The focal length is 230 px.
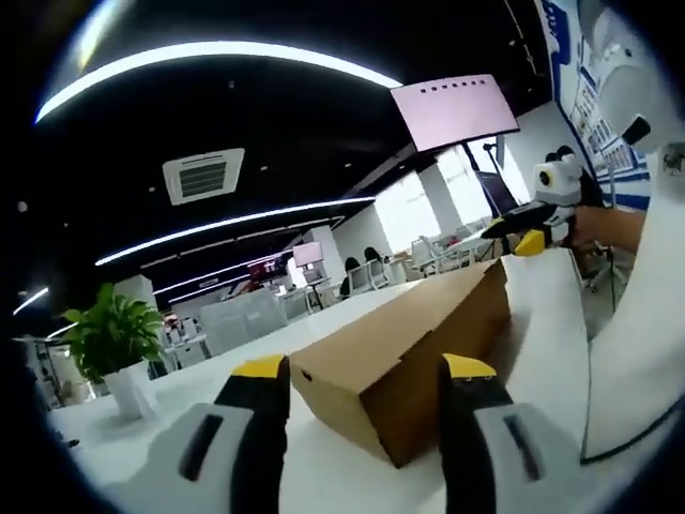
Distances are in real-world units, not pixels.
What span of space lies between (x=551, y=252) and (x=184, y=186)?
10.247 ft

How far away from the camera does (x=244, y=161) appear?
2.56 meters

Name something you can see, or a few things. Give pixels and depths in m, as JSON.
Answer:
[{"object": "brown shoe box", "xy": [412, 359], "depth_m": 0.151}]

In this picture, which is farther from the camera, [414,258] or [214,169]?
[414,258]

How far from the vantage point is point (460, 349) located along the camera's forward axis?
193 mm

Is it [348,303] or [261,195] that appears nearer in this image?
[348,303]

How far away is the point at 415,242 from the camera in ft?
13.97

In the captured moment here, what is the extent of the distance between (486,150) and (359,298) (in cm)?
157.1

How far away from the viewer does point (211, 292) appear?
501.1 centimetres

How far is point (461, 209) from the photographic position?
4733mm

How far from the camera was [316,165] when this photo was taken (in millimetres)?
3622

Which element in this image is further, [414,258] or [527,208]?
[414,258]

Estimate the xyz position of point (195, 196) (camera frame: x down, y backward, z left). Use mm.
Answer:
(-813, -2263, 2133)

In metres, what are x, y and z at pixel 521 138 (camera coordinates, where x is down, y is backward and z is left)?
(-2.459, -3.212, -3.300)

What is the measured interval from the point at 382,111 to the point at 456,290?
3432mm

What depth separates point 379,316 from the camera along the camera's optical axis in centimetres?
28.8

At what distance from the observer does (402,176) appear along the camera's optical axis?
5.48 metres

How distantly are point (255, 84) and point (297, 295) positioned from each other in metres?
2.50
